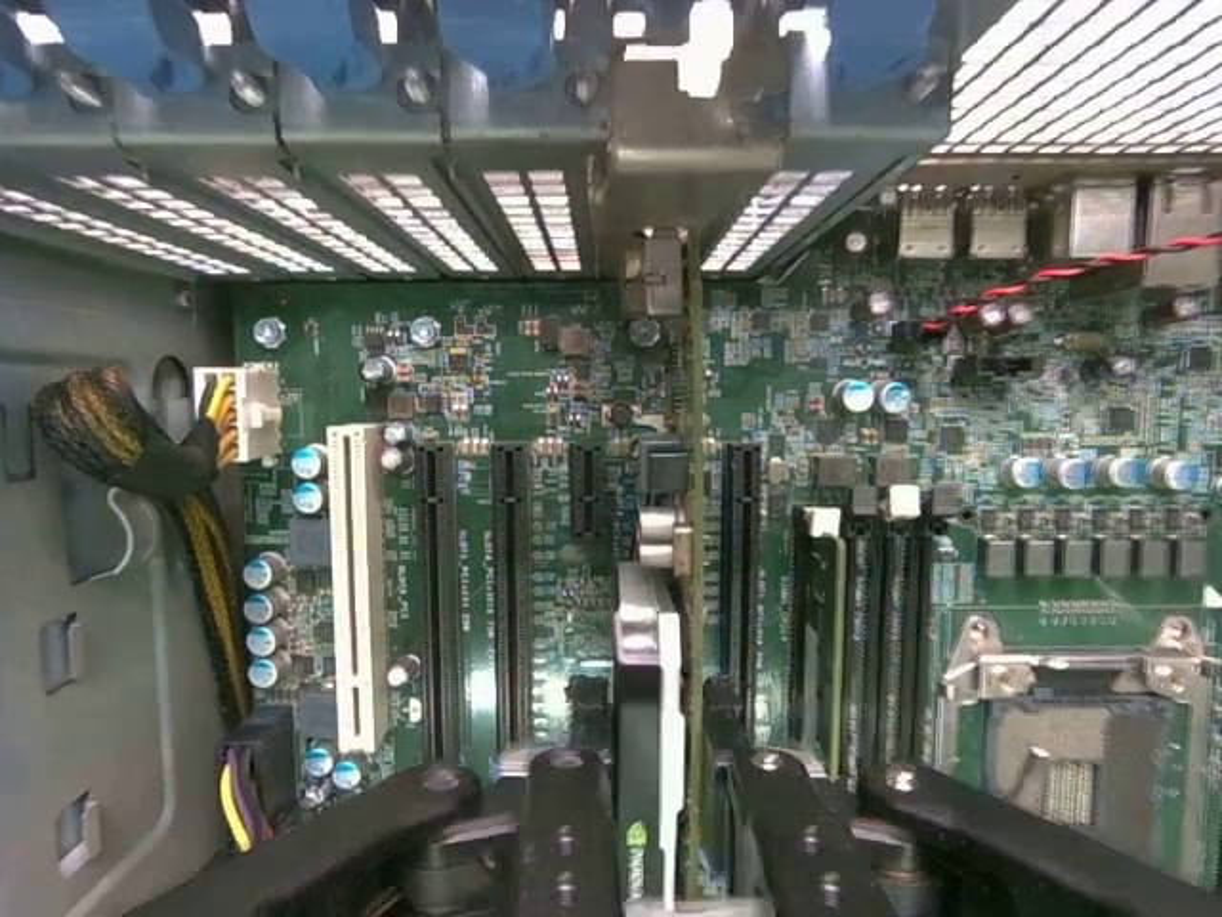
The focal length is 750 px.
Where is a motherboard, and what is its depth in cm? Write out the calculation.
Position in the image: (957, 533)
Opposite edges: (246, 485), (1208, 567)
Span in pixels = √((1208 − 246)² + (567 − 485)²) = 965 px
Real span ≈ 26.2 cm
Depth = focal length × real span ÷ span in pixels = 750 × 26.2 ÷ 965 = 20.4 cm
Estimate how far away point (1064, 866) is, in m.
0.080
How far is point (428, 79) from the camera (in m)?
0.089
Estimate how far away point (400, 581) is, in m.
0.205
